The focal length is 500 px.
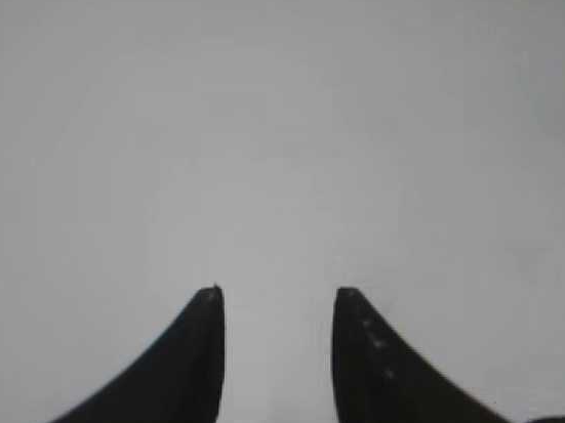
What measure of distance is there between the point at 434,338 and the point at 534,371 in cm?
5.8

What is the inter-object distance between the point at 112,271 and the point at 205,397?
270 millimetres

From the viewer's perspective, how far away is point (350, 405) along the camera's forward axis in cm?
10.1

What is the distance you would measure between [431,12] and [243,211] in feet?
0.789

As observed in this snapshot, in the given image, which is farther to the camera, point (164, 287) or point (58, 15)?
point (58, 15)

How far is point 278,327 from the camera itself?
325 mm

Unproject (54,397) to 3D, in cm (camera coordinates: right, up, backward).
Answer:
(-14.0, -11.4, -31.3)

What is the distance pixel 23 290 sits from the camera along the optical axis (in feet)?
1.122

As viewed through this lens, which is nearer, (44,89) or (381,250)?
(381,250)

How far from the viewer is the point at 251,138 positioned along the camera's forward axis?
386mm

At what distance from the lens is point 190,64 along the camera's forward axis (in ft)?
1.376

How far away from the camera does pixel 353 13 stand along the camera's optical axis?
1.425 ft

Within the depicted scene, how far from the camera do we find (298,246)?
34.8 cm

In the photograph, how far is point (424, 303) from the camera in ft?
1.077

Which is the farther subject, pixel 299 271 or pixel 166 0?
pixel 166 0

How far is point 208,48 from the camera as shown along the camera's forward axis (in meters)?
0.426

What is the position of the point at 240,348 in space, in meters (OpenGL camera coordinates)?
(-0.027, -0.087, -0.321)

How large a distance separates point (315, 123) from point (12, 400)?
27.7 centimetres

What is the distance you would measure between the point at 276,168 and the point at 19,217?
0.625ft

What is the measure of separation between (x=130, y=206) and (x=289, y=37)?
0.196 meters

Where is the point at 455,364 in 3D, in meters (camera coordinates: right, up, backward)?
(0.104, -0.092, -0.311)
